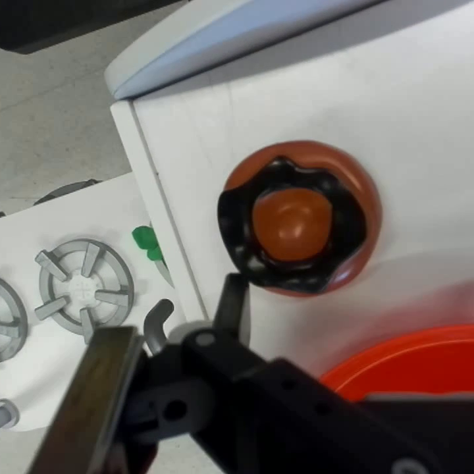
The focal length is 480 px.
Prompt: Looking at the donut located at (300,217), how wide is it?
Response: Looks like 0.060 meters.

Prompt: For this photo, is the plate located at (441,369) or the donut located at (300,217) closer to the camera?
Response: The donut sits closer.

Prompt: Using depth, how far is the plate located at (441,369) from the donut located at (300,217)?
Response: 0.086 meters

